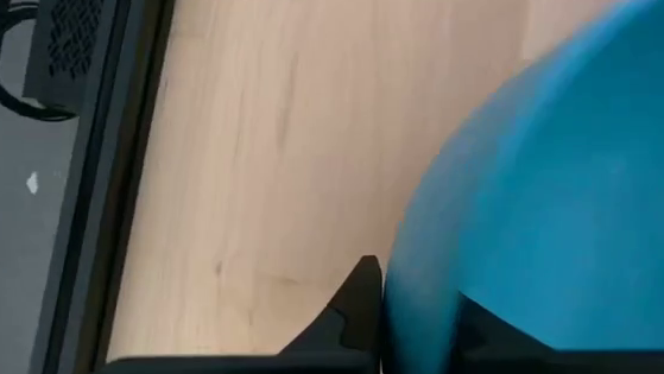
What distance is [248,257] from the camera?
150 mm

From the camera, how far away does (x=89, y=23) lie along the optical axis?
14.9cm

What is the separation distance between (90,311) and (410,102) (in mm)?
146

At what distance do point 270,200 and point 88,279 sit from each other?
74 mm

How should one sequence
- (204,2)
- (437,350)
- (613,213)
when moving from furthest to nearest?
(204,2) → (613,213) → (437,350)

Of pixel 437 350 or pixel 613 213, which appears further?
pixel 613 213

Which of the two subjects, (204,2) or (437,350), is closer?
(437,350)

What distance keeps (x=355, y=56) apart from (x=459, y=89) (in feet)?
0.132

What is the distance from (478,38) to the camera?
0.139 meters

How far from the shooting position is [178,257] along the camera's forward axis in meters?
0.154

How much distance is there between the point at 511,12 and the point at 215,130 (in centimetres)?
11.9

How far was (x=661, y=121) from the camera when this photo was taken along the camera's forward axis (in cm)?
11.3

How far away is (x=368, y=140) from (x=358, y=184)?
0.017 metres

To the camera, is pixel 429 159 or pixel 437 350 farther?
pixel 429 159

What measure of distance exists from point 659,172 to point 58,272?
216mm

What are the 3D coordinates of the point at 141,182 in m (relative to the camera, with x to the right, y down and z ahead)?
(-0.076, -0.002, 0.157)

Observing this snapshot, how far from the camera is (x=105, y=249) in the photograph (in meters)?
0.150

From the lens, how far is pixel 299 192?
0.483ft

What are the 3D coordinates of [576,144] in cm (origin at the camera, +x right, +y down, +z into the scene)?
(7.8, -1.4, 11.9)

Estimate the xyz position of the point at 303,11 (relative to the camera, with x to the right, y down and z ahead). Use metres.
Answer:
(-0.011, -0.067, 0.150)

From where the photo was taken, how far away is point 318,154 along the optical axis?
14.7 centimetres

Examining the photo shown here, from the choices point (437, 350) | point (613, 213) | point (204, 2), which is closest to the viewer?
point (437, 350)

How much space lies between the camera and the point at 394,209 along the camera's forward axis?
0.463 feet
